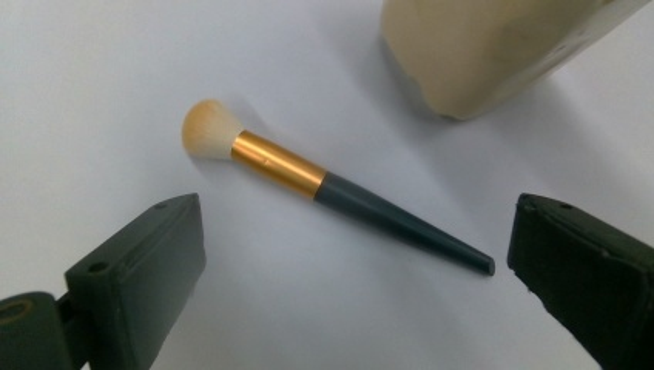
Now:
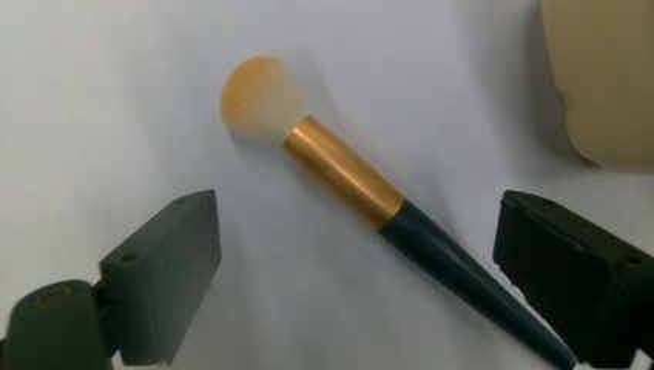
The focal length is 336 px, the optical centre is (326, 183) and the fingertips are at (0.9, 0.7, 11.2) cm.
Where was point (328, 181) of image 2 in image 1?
[266, 170]
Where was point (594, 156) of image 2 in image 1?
[446, 110]
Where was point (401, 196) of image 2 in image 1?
[324, 169]
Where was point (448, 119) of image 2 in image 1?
[347, 115]
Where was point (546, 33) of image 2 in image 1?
[390, 46]
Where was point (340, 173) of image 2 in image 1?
[274, 161]
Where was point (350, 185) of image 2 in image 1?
[284, 168]
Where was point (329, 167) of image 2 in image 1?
[266, 159]
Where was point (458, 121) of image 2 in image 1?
[355, 114]
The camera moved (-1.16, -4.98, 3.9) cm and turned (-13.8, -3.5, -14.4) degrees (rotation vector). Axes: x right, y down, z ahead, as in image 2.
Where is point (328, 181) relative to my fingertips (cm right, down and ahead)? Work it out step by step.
In image 1: (266, 170)
Lens distortion: small
Without the rotation = (266, 170) rotated by (13.8, 3.5, 14.4) degrees = (300, 75)
Shift in y = 75 - 181 = -106 px
Pixels from centre = 75 - 183 = -108 px
Depth = (focal length * move down - pixels from centre * move ahead) / shift = (336 * (-4.98) - (-108) * 3.9) / (-106) = (-1673.28 - (-421.2)) / (-106) = -1252.08 / (-106) = 11.8 cm
Right of the camera = (x - centre x) * depth / focal length = (328 - 326) * 11.8 / 336 = 0.1 cm
Down from the camera = (y - centre y) * depth / focal length = (181 - 183) * 11.8 / 336 = -0.1 cm
From the fingertips = (right, down, depth) - fingertips = (0.1, -0.1, 11.8) - (0.9, 0.7, 11.2) = (-0.8, -0.8, 0.6) cm
Between the fingers? maybe
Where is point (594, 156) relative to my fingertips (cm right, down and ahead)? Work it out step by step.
In image 1: (446, 110)
Lens distortion: small
Without the rotation = (446, 110) rotated by (13.8, 3.5, 14.4) degrees = (507, 56)
Shift in y = 56 - 156 = -100 px
Pixels from centre = 56 - 183 = -127 px
Depth = (focal length * move down - pixels from centre * move ahead) / shift = (336 * (-4.98) - (-127) * 3.9) / (-100) = (-1673.28 - (-495.3)) / (-100) = -1177.98 / (-100) = 11.8 cm
Right of the camera = (x - centre x) * depth / focal length = (594 - 326) * 11.8 / 336 = 9.4 cm
Down from the camera = (y - centre y) * depth / focal length = (156 - 183) * 11.8 / 336 = -0.9 cm
From the fingertips = (right, down, depth) - fingertips = (9.4, -0.9, 11.8) - (0.9, 0.7, 11.2) = (8.5, -1.6, 0.6) cm
Between the fingers? no
